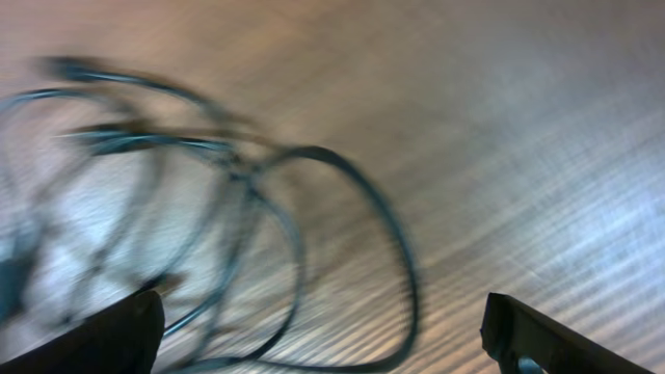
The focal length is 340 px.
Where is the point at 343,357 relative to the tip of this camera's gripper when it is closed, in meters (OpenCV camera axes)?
(0.007, 0.049, 0.068)

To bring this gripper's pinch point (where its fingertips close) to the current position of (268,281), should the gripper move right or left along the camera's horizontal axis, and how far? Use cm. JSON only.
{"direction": "left", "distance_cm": 2.8}

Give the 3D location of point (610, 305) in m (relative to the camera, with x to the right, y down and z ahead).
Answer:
(0.135, 0.057, 0.160)

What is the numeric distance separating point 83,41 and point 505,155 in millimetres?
199

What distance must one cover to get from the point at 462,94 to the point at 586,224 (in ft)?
0.279

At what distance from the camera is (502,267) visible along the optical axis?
0.158 metres

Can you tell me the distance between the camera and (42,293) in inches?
6.36

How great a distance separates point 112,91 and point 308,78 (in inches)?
3.53

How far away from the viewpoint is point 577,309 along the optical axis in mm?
160

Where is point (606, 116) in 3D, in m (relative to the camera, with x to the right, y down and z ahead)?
(0.126, -0.032, 0.152)

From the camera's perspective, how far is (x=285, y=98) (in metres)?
0.152

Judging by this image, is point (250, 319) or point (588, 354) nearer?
point (588, 354)

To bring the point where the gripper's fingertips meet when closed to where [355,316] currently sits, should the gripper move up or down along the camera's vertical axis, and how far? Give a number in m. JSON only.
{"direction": "down", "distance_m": 0.027}

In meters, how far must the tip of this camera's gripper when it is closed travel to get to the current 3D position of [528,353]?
0.050

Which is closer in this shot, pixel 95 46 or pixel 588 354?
pixel 588 354

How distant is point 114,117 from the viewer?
0.504 feet

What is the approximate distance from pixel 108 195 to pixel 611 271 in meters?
0.240

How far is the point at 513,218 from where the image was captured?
0.513 feet

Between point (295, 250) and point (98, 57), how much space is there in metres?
0.126

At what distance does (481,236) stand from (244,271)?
4.44 inches

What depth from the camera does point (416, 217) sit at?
0.157 m

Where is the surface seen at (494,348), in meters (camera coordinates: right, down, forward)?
(0.046, 0.045, 0.092)

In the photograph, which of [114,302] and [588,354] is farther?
[114,302]

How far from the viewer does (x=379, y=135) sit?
0.153 meters

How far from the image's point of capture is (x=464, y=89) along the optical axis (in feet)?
0.496
